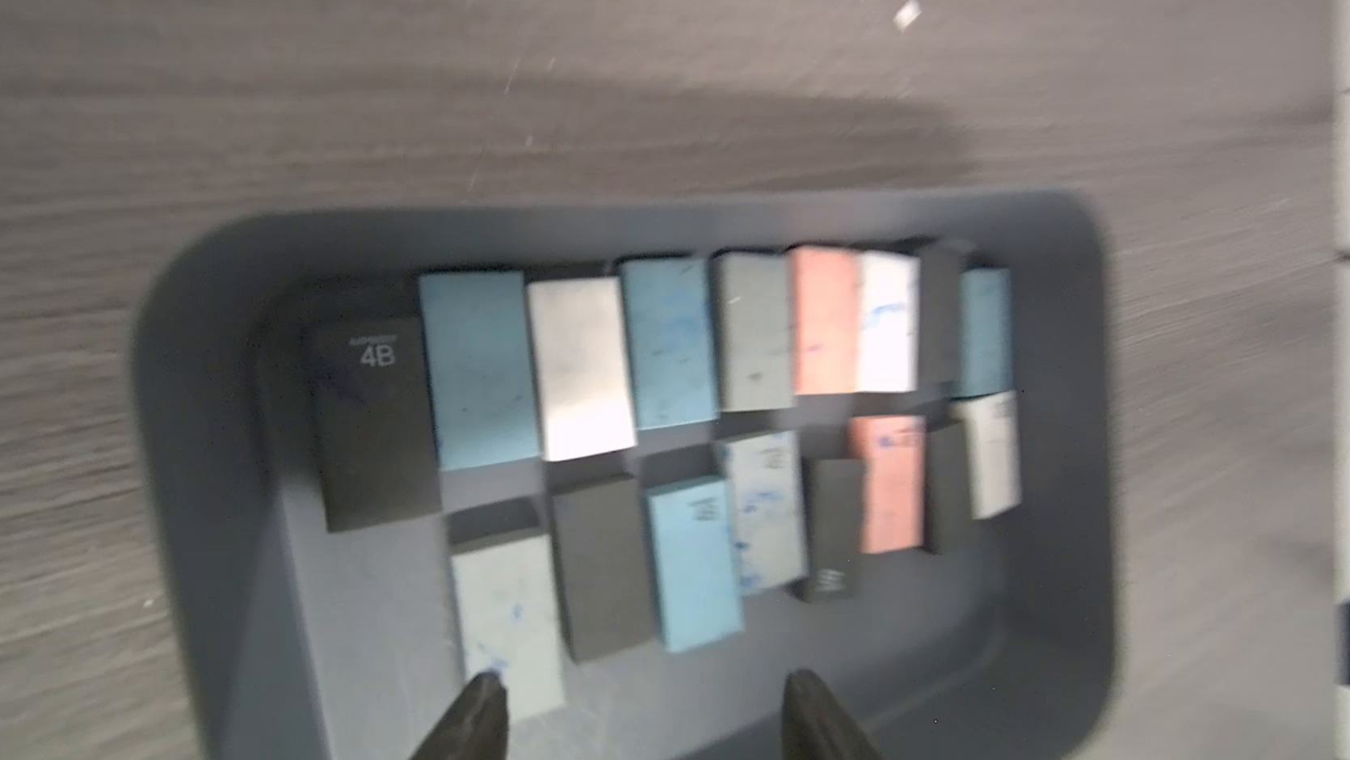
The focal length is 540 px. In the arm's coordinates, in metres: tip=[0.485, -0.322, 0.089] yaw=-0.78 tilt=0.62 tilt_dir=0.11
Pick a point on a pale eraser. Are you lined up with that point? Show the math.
Pale eraser: at (509, 614)
Going straight down, the gripper lands at: (547, 598)
Gap right in the picture ~ -0.010 m
Gap up in the picture ~ -0.003 m
Picture right, in the arm's axes = (cos(yaw), sin(yaw)) = (cos(-0.78), sin(-0.78)) = (0.711, -0.703)
Picture up, in the arm's axes = (-sin(yaw), cos(yaw)) = (0.703, 0.711)
Move = gap right * picture right + gap up * picture up = -0.010 * (0.711, -0.703) + (-0.003) * (0.703, 0.711) = (-0.009, 0.005) m
New position = tip + move = (0.485, -0.322) + (-0.009, 0.005) = (0.476, -0.317) m
Distance to move = sqrt((-0.009)**2 + 0.005**2) = 0.010 m
Lined up (within 0.02 m)? 0.010 < 0.02, so yes
